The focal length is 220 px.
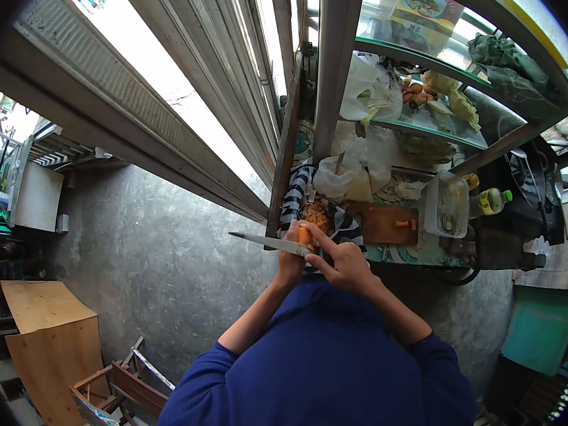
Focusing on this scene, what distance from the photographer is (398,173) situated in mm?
605

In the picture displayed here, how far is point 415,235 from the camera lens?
569mm

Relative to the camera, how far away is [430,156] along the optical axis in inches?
20.12

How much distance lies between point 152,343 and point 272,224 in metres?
1.759

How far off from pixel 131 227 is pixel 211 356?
163.1 centimetres

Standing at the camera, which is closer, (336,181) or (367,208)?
(336,181)

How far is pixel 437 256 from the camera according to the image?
0.561m

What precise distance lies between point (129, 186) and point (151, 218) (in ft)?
1.418

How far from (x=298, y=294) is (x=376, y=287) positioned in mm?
196

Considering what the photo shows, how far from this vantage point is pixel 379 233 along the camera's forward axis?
1.910ft

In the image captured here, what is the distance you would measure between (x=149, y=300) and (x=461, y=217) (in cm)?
197.1

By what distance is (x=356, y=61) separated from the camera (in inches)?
13.31

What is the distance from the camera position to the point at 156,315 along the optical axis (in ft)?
4.458

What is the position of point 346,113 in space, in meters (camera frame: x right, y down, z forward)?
(0.121, -0.194, 0.380)

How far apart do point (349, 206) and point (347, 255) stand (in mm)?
330

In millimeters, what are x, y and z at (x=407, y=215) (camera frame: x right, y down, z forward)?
(361, 7, 566)

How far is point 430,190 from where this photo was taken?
56.6 cm

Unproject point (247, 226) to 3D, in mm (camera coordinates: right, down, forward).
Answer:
(-233, 84, 1385)

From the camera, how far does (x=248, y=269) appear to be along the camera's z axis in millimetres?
1346
